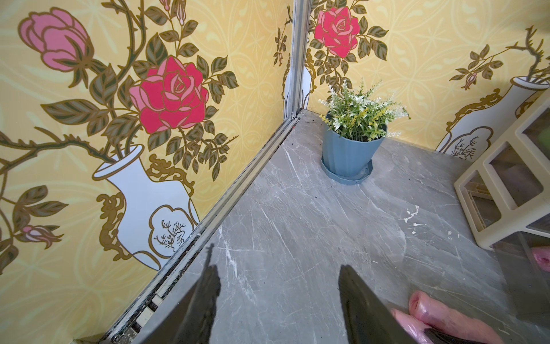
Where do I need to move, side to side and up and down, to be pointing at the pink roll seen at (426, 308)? Just 22.3 centimetres to the right and 21.7 centimetres down.
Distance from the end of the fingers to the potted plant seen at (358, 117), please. It measures 34.8 centimetres.
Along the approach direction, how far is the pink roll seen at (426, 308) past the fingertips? 10.3 centimetres in the pointing direction.
